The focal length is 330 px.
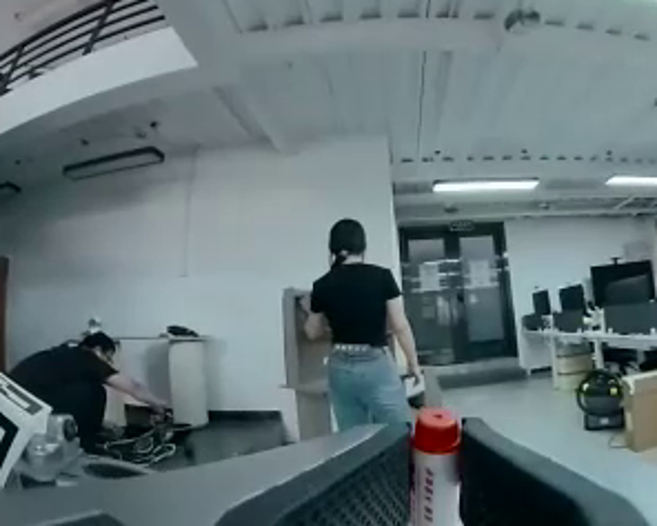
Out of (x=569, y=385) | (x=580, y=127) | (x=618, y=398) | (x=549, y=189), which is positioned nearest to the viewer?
(x=618, y=398)

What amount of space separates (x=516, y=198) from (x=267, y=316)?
3.412 m

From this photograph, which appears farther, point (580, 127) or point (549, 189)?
point (549, 189)

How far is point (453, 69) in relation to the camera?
220.0 cm

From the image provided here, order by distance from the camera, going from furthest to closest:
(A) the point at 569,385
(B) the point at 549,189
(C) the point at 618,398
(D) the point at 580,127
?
(B) the point at 549,189, (A) the point at 569,385, (D) the point at 580,127, (C) the point at 618,398

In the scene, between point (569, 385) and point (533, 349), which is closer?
point (569, 385)

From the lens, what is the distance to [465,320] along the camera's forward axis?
170.97 inches

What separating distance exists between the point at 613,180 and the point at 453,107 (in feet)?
7.672

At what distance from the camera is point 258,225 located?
313.7 cm

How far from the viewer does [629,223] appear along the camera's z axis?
369.3 centimetres

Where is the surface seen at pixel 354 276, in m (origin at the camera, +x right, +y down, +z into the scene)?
(0.114, 0.062, 1.562)

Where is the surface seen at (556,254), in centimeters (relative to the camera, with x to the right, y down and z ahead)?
(310.7, -12.2, 391.8)

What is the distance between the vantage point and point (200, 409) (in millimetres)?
2741

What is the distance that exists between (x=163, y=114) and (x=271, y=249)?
1545 millimetres

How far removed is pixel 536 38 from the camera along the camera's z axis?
5.293 ft

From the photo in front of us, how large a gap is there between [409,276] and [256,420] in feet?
8.944

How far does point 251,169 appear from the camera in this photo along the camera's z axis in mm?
3253

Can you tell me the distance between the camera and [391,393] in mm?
1450

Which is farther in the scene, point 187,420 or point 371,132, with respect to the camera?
point 371,132

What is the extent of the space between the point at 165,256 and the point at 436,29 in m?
2.987

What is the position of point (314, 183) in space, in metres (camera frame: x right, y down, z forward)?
(-0.147, -0.727, 3.107)

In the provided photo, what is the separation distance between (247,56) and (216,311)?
2064 mm

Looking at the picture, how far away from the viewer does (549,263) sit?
3933 millimetres
